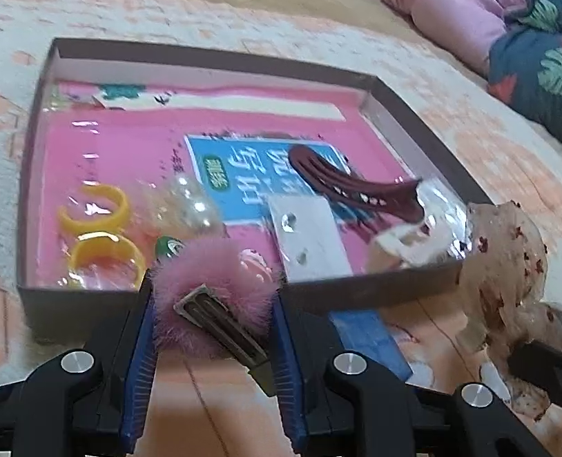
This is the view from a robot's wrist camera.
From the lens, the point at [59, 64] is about 267 mm away.
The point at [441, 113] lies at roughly 476 mm from the camera.
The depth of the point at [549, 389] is 133 mm.
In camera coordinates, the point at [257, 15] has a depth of 542 mm.
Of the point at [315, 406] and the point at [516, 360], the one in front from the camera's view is the point at [315, 406].
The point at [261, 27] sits 495 mm from the camera.
